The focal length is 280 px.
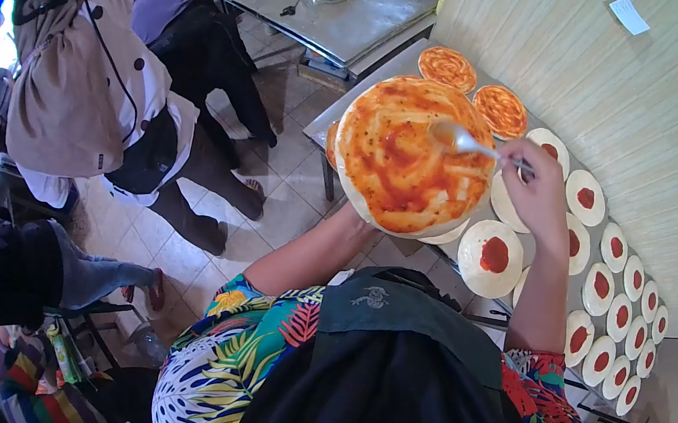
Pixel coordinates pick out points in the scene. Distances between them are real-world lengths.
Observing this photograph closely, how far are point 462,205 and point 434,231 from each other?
0.157ft

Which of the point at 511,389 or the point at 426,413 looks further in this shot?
the point at 511,389

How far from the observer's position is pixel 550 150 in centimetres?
72.0

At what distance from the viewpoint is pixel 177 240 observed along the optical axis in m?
1.432

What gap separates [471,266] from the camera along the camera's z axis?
63.0 centimetres

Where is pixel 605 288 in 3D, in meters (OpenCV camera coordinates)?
(0.938, 0.294, 0.644)

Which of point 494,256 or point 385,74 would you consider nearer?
point 494,256

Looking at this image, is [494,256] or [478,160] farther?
[494,256]

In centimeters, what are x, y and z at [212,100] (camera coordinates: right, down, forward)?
(-92.0, -76.6, 175.0)

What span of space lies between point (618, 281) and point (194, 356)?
50.52 inches

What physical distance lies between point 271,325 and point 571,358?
3.249 feet

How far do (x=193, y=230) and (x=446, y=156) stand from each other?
1138mm

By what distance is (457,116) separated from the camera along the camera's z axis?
0.317 meters

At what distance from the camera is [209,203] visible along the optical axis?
1.520 m

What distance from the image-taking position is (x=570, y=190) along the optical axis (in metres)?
0.693

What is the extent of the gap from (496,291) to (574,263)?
29.2cm

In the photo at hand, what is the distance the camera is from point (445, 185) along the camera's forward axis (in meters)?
0.320

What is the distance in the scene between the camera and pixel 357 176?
0.309 metres

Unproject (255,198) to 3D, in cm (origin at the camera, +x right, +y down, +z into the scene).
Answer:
(-39.8, -6.0, 130.9)

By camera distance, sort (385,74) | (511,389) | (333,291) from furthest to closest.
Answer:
(385,74)
(333,291)
(511,389)

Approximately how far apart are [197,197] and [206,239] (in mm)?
348

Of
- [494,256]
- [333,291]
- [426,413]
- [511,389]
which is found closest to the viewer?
[426,413]

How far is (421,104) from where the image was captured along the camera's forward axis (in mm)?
313
